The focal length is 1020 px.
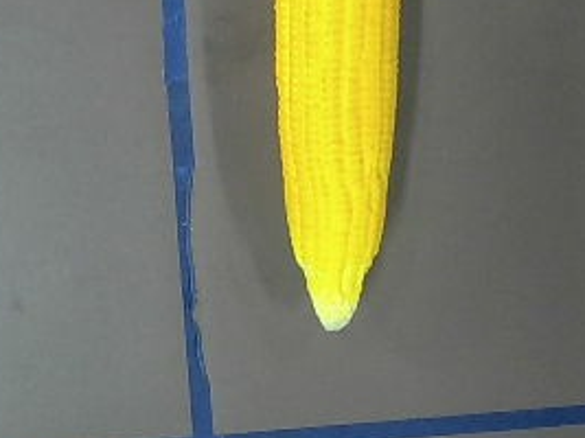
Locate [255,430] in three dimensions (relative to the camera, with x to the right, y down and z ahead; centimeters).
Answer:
(-1.9, 10.1, 50.3)

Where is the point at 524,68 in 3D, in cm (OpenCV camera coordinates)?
(10.3, -6.8, 46.5)

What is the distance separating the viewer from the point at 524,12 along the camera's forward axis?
457 millimetres

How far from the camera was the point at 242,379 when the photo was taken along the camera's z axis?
1.621 ft

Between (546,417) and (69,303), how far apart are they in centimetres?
23.6

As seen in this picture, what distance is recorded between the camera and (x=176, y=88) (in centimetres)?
44.8

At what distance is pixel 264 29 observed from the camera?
44.5 centimetres

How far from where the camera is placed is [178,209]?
46.5 centimetres

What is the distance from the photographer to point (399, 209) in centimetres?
47.8

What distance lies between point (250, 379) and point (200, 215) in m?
0.085

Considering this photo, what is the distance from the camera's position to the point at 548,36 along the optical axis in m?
0.461

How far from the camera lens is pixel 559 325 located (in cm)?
50.4

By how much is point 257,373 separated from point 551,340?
140 mm

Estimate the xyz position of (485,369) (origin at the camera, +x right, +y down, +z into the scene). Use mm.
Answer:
(90, 70, 507)

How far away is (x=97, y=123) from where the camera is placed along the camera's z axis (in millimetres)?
449

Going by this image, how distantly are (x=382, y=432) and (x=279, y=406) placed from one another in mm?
52

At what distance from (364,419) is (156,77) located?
194 mm
